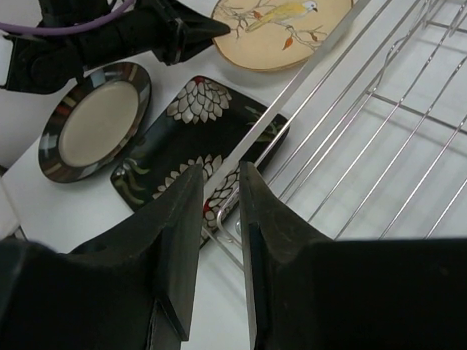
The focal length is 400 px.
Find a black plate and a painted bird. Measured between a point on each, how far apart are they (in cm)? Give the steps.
Black plate: pixel (56, 169), depth ~ 60.0 cm
Painted bird: pixel (291, 11), depth ~ 56.3 cm
Difference across the image ~ 42.1 cm
Depth difference = 60.0 - 56.3 = 3.7 cm
Total distance = sqrt(difference across the image**2 + depth difference**2) = sqrt(42.1**2 + 3.7**2) = 42.3 cm
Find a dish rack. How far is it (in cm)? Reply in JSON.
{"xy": [420, 139], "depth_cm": 38.7}
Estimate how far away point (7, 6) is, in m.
0.636
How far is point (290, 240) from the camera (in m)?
0.078
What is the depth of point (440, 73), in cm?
41.7
